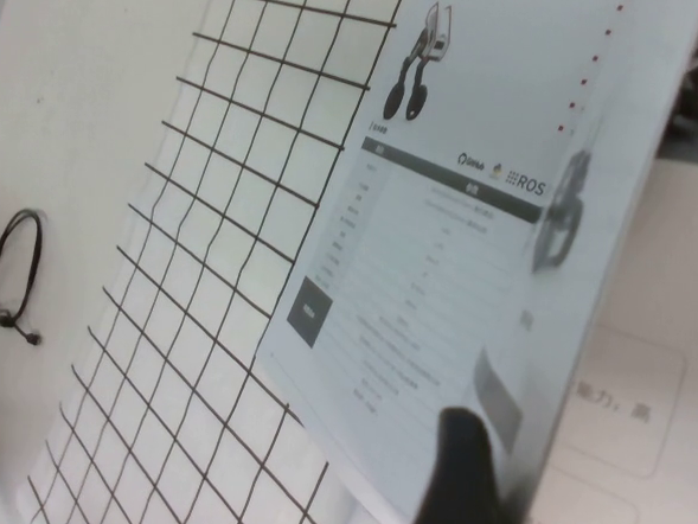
the sheet seen at (456, 231) observed depth: 0.341 metres
point (133, 369) camera distance: 0.600 metres
point (671, 453) camera distance: 0.249 metres
depth of point (485, 66): 0.351 metres
point (158, 147) observed depth: 0.645 metres
